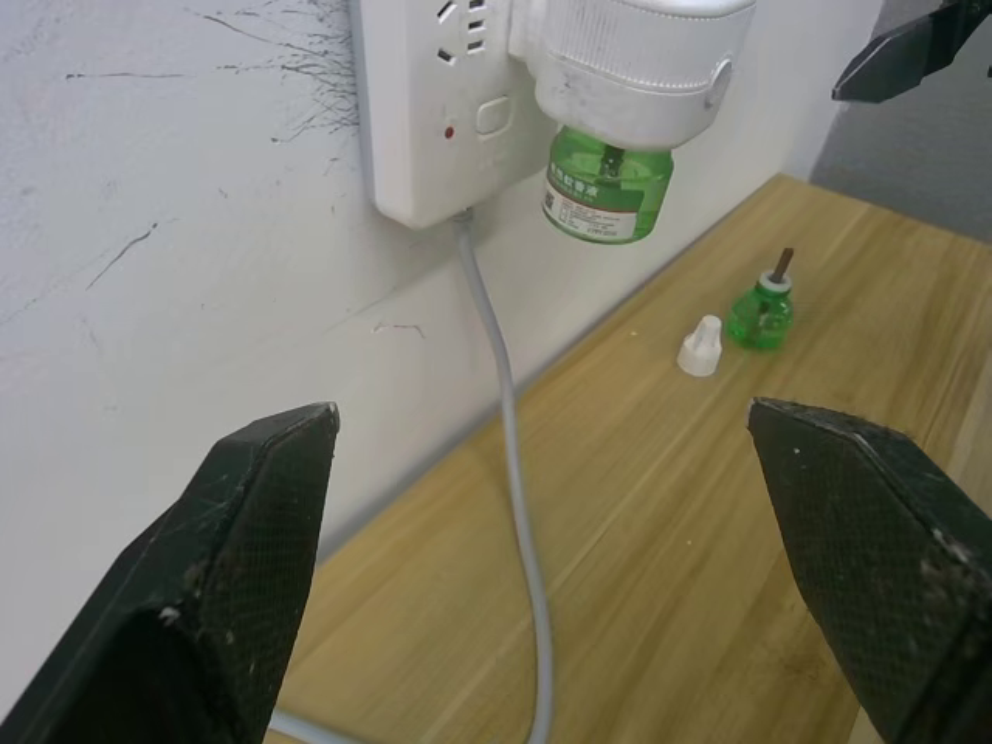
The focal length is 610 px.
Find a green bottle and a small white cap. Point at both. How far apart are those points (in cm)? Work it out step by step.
Green bottle: pixel (605, 194), depth ≈ 19.9 cm
Small white cap: pixel (701, 352), depth ≈ 40.7 cm
Offset across the image ≈ 11.1 cm
Depth offset = 40.7 − 19.9 = 20.8 cm
Distance = √(offset across the image² + depth offset²) = √(11.1² + 20.8²) = 23.6 cm
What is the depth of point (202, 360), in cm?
20.9
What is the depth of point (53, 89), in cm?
14.1
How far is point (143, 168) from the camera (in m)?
0.16
